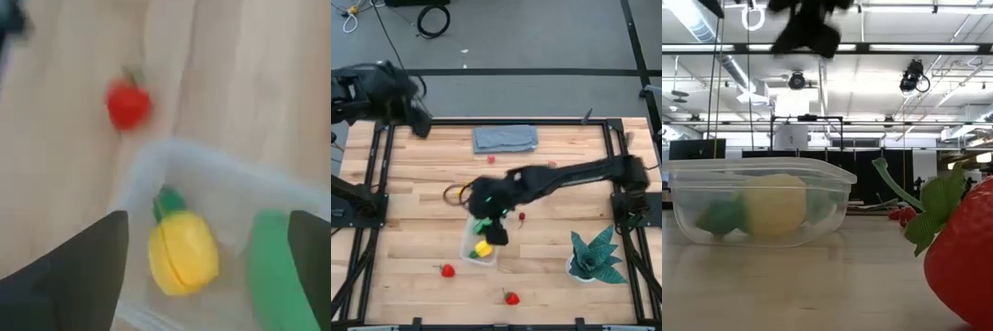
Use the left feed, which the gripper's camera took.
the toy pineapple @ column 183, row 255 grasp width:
48mm
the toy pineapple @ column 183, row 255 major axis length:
70mm
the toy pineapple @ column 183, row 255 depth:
234mm
